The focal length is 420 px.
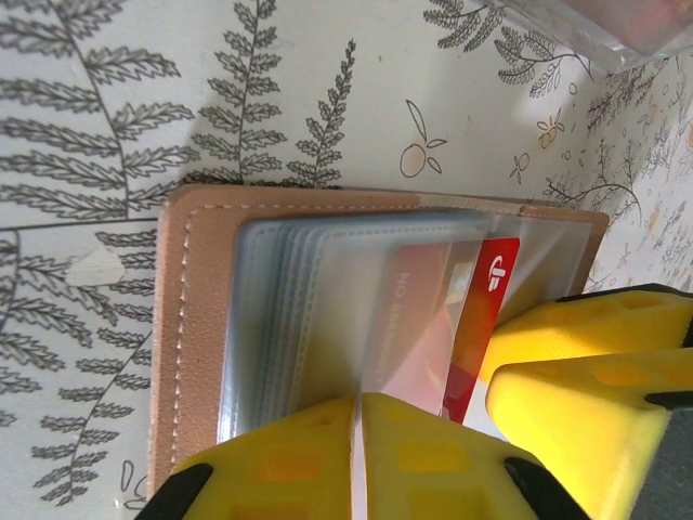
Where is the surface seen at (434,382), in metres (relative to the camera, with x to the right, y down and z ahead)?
(0.023, 0.034, 0.117)

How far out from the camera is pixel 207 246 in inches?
2.60

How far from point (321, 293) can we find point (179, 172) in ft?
0.10

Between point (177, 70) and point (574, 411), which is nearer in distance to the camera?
point (177, 70)

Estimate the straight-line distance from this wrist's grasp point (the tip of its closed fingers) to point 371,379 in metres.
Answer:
0.008

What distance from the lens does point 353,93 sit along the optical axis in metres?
0.08

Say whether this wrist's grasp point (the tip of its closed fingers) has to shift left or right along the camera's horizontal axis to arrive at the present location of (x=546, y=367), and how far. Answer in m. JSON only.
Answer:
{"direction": "right", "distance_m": 0.048}

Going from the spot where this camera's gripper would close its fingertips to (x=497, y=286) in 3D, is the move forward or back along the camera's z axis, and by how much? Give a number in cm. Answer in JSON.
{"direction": "forward", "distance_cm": 2.4}

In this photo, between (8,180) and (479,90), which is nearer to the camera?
(8,180)

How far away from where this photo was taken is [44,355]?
0.202 ft

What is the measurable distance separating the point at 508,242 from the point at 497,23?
54 millimetres

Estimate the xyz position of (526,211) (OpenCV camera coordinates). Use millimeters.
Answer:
(52, -15, 125)

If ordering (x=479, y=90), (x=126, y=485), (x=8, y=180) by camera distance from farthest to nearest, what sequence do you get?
(x=479, y=90)
(x=126, y=485)
(x=8, y=180)

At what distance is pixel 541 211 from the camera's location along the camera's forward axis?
0.428ft

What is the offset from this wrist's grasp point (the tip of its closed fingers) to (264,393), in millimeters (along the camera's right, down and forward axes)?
(-18, -9, -12)

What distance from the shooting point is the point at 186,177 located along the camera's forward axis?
66 mm

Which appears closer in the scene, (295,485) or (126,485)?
(295,485)

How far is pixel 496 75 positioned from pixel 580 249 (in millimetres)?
83

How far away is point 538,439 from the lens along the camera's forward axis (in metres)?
0.10

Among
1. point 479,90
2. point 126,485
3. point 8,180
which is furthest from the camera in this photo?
point 479,90

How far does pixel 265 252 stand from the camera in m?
0.07

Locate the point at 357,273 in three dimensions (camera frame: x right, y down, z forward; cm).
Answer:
(0.1, 0.2, 8.2)

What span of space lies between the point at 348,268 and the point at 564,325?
8.5 centimetres

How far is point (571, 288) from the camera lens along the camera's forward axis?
16.7 cm

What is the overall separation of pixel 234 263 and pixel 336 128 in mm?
33

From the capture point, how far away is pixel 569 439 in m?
0.10
